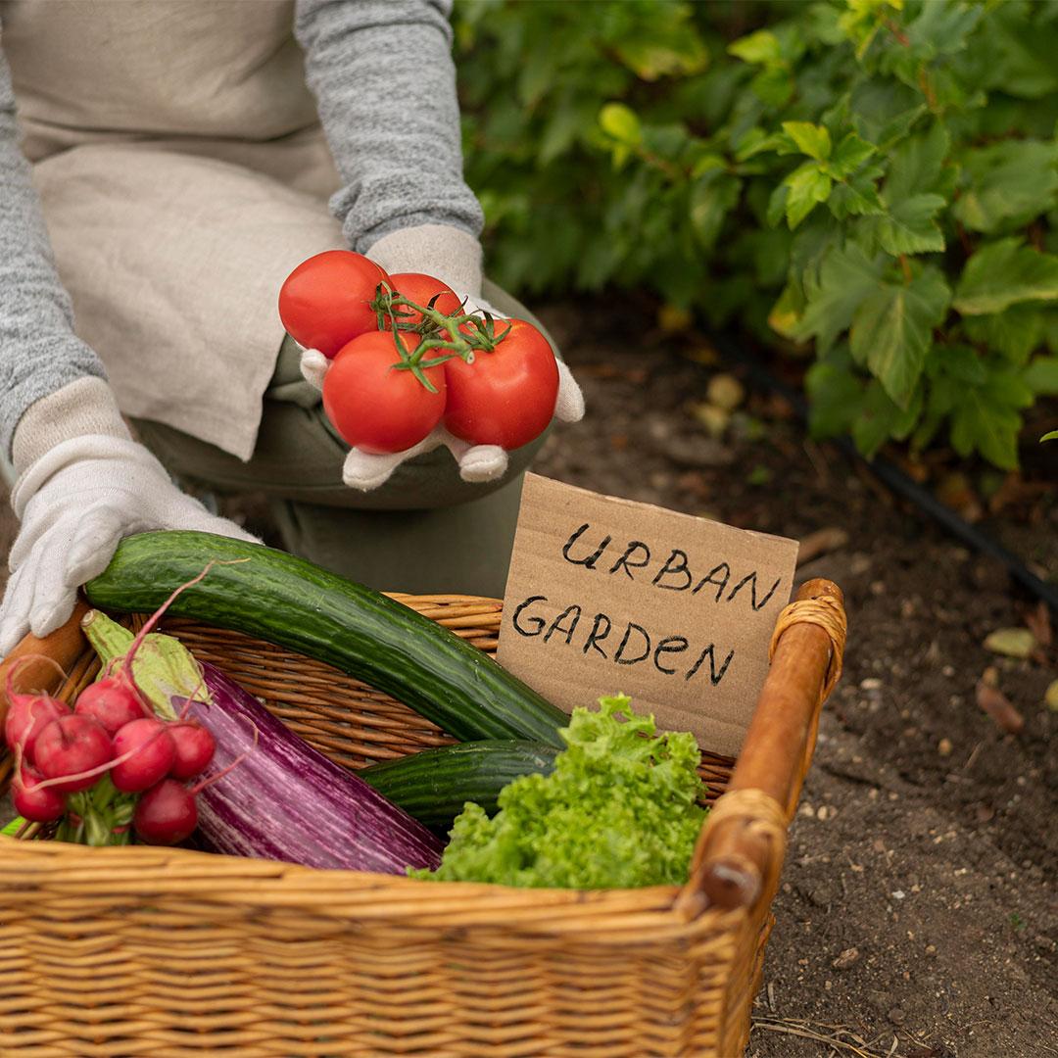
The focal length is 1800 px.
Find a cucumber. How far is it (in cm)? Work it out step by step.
Pixel: (326, 629)
Edge pixels: (119, 548), (567, 722)
Size in pixels = √((567 - 119)² + (722 - 548)²) = 481 px
True size ≈ 28.2 cm
Depth = focal length · true size / size in pixels = 1800 · 28.2 / 481 = 105.5 cm
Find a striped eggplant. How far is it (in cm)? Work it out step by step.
Pixel: (295, 795)
Edge pixels: (189, 713), (435, 865)
Size in pixels = √((435 - 189)² + (865 - 713)²) = 289 px
True size ≈ 15.8 cm
Depth = focal length · true size / size in pixels = 1800 · 15.8 / 289 = 98.4 cm
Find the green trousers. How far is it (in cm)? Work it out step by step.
Pixel: (356, 521)
Edge pixels: (133, 423), (511, 541)
Size in pixels = √((511 - 133)² + (541 - 423)²) = 396 px
True size ≈ 29.7 cm
Depth = focal length · true size / size in pixels = 1800 · 29.7 / 396 = 135.0 cm
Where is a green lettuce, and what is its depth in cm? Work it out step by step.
Pixel: (590, 811)
Edge pixels: (418, 877), (697, 765)
Size in pixels = √((697 - 418)² + (877 - 765)²) = 301 px
True size ≈ 15.6 cm
Depth = focal length · true size / size in pixels = 1800 · 15.6 / 301 = 93.3 cm
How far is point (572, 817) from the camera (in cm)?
91.1
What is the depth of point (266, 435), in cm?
126.7
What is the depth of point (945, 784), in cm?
130.2
